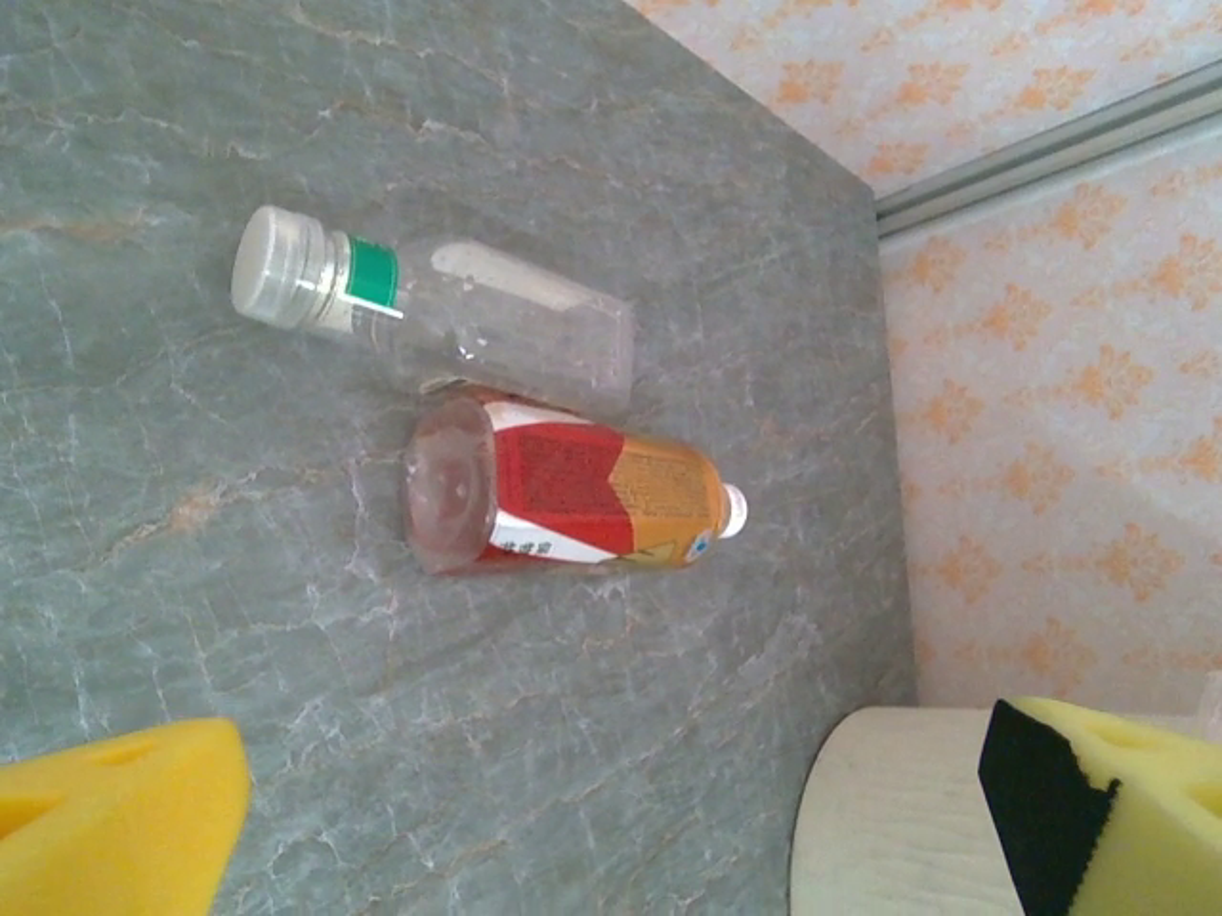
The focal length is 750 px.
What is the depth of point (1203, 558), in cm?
53.1
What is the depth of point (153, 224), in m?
0.265
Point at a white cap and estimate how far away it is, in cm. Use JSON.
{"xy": [281, 249], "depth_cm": 24.9}
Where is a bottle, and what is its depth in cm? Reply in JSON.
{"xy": [451, 310], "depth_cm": 28.5}
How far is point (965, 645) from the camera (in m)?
0.639
